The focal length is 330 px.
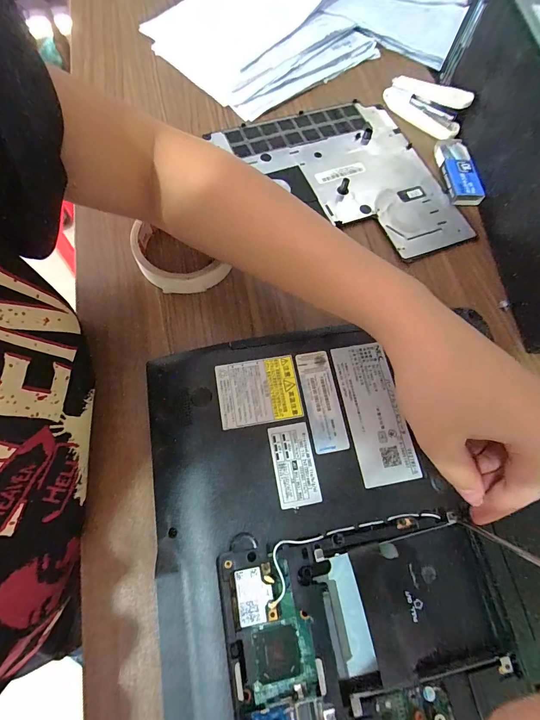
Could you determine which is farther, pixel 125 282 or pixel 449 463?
pixel 125 282

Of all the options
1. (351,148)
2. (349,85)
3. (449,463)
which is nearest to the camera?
(449,463)

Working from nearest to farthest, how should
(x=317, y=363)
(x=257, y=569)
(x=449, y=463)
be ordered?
1. (x=449, y=463)
2. (x=257, y=569)
3. (x=317, y=363)

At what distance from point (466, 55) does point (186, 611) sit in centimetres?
56.1

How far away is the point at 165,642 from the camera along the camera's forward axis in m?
0.180

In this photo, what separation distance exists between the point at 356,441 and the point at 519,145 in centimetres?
31.4

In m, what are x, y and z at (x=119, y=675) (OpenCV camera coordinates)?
(-0.090, 0.189, 0.197)

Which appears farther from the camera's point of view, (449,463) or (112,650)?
(112,650)

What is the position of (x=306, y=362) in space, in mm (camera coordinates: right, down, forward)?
(26, 2, 234)

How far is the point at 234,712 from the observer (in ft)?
0.565

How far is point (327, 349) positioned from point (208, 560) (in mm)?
154

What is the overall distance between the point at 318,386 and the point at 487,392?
0.331ft

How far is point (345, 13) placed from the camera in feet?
1.387

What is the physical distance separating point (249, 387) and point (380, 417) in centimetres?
9.1

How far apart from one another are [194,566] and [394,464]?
0.452 feet

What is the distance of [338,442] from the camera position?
0.712 ft

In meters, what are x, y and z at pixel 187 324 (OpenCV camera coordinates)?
(-0.070, -0.030, 0.276)

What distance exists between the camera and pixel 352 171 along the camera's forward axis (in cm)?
34.1

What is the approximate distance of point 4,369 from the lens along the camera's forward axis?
16.6 centimetres

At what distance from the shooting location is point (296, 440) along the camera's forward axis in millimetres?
215

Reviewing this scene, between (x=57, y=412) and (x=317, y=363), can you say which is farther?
(x=317, y=363)

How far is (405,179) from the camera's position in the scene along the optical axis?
343mm

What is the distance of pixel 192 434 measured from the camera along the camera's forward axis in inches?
8.48
